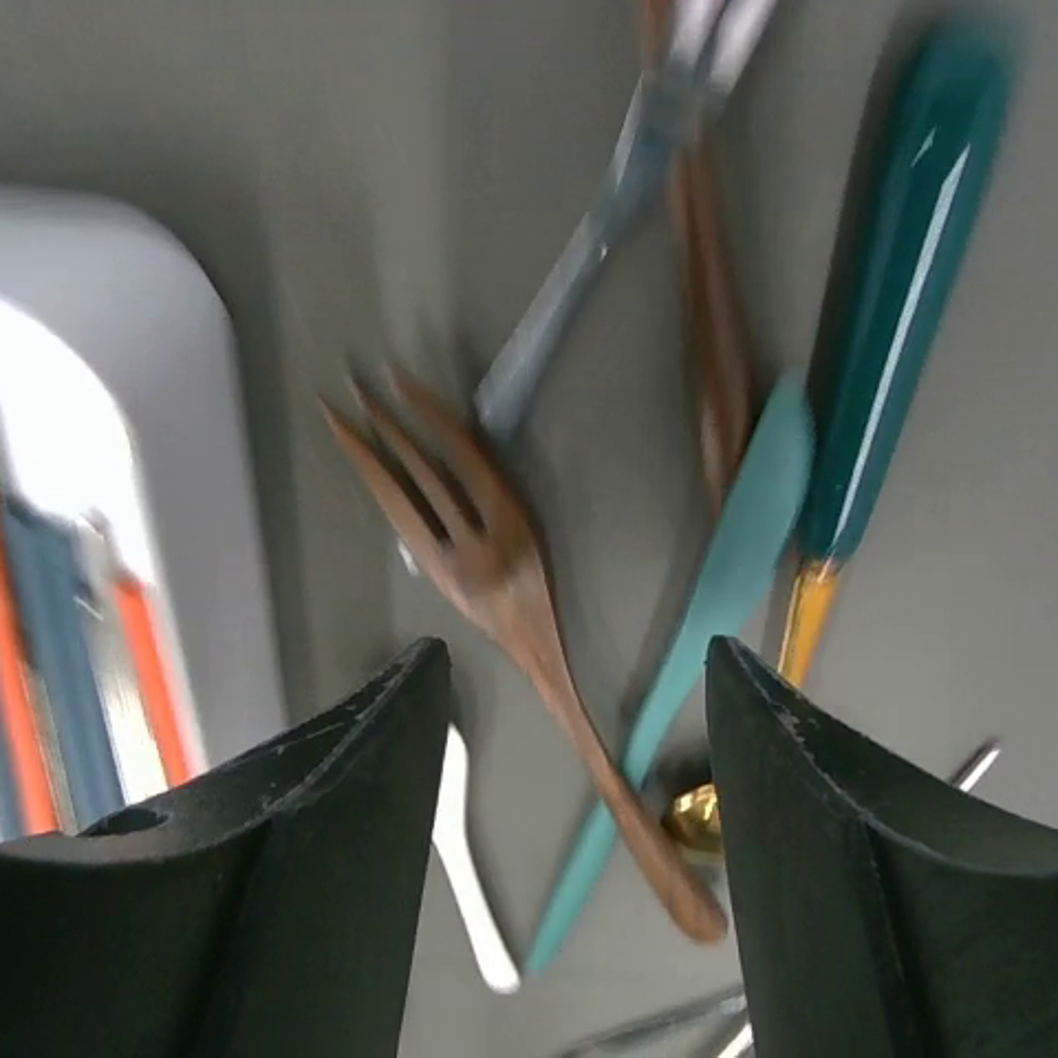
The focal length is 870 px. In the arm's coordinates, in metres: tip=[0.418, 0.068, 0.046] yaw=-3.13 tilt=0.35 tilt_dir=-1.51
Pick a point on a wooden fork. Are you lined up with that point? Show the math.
Wooden fork: at (481, 556)
Where the gripper would land: (579, 582)
Error right in the image ≈ -0.018 m
Error up in the image ≈ 0.009 m
Image right, in the arm's axes = (cos(yaw), sin(yaw)) = (cos(-3.13), sin(-3.13)) = (-1.000, -0.012)
Image up, in the arm's axes = (-sin(yaw), cos(yaw)) = (0.012, -1.000)
Move = error right · image right + error up · image up = -0.018 · (-1.000, -0.012) + 0.009 · (0.012, -1.000) = (0.018, -0.009) m
Target = tip + move = (0.418, 0.068) + (0.018, -0.009) = (0.436, 0.059) m
Length of the move = √(0.018² + (-0.009)²) = 0.02012 m
Lined up (within 0.02 m)? 0.02012 ≥ 0.02, so no
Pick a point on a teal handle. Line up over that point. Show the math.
Teal handle: at (953, 100)
Where the gripper would land: (579, 582)
Error right in the image ≈ 0.049 m
Error up in the image ≈ 0.085 m
Image right, in the arm's axes = (cos(yaw), sin(yaw)) = (cos(-3.13), sin(-3.13)) = (-1.000, -0.012)
Image up, in the arm's axes = (-sin(yaw), cos(yaw)) = (0.012, -1.000)
Move = error right · image right + error up · image up = 0.049 · (-1.000, -0.012) + 0.085 · (0.012, -1.000) = (-0.048, -0.086) m
Target = tip + move = (0.418, 0.068) + (-0.048, -0.086) = (0.370, -0.018) m
Length of the move = √((-0.048)² + (-0.086)²) = 0.098 m
Lined up before moving (within 0.02 m)? 0.098 ≥ 0.02, so no
